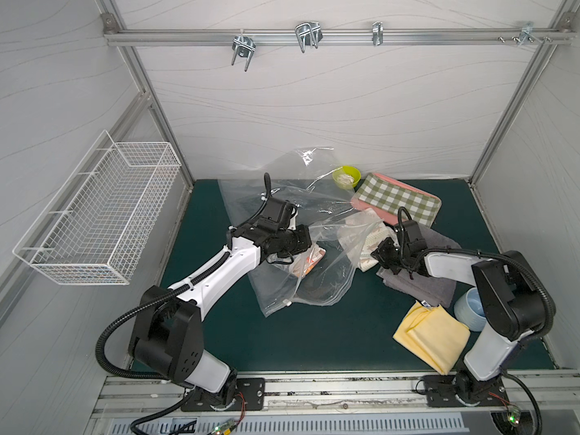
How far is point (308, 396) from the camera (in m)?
0.765
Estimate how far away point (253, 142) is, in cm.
112.1
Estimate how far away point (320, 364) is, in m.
0.803
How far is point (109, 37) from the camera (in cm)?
78.4
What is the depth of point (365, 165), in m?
1.217
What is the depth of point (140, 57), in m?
0.886
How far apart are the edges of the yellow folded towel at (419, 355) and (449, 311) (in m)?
0.160
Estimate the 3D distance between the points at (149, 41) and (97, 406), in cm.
94.0
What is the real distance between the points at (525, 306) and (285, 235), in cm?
49.3
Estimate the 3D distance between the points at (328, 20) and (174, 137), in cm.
67.2
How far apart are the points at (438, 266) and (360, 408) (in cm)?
40.5
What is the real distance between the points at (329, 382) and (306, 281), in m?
0.290
